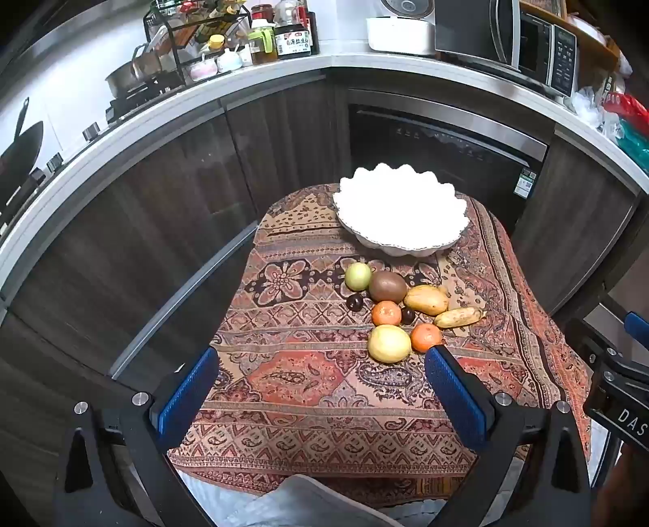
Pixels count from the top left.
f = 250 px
Pixel (252, 447) sits 9.6 in from the camera.
Comparing pixel (277, 448) with pixel (313, 417), the nearer to the camera is pixel (277, 448).
Between pixel (390, 108) and pixel (415, 419), the one lying at greater depth is pixel (390, 108).
